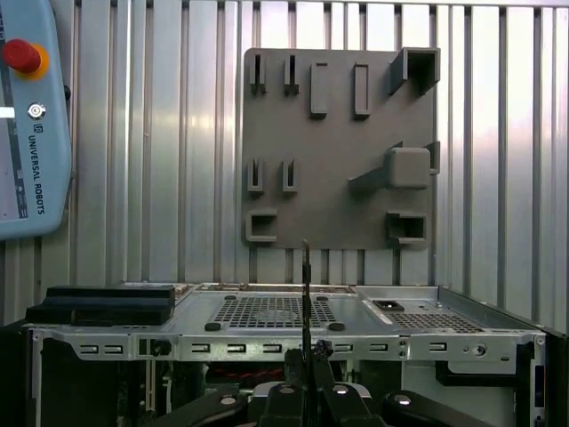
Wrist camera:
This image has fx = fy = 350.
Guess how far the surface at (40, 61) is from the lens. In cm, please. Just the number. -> 34.3
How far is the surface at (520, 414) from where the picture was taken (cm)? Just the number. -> 22.9
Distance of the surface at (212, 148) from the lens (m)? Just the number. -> 0.385
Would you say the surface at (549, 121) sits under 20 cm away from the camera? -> no
